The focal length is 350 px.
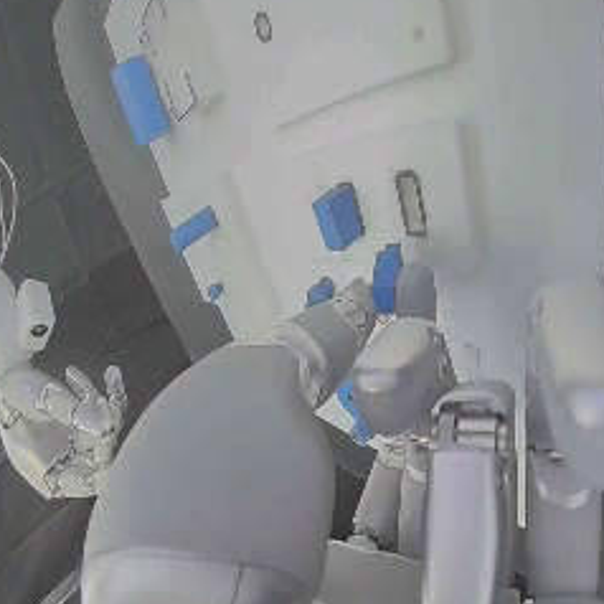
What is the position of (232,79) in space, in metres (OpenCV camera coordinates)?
(-0.043, -0.107, 0.194)

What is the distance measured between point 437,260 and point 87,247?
109.7cm

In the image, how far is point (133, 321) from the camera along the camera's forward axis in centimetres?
114.0

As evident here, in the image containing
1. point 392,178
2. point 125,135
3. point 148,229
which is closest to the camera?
point 392,178

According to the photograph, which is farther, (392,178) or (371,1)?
(392,178)

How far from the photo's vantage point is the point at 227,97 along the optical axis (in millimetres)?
207

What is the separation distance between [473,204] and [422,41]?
51 mm

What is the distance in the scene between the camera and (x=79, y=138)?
0.869 m

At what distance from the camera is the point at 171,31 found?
0.610 feet

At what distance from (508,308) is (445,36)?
90 mm

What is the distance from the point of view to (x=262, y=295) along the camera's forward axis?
0.284 m

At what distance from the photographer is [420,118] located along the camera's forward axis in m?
0.123

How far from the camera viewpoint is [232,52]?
179 mm

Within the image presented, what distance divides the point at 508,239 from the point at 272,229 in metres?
0.161

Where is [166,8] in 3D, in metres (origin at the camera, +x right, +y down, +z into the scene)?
(-0.084, -0.143, 0.179)

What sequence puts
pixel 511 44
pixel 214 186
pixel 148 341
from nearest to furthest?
pixel 511 44
pixel 214 186
pixel 148 341

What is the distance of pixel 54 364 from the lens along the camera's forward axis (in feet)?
3.081

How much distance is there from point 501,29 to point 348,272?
0.443ft

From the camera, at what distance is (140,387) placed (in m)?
1.213

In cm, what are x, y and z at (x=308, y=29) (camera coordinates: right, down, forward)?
(0.1, -9.3, 13.3)

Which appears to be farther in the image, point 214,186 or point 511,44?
point 214,186

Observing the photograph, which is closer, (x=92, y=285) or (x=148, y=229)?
(x=148, y=229)

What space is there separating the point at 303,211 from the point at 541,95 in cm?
14.0
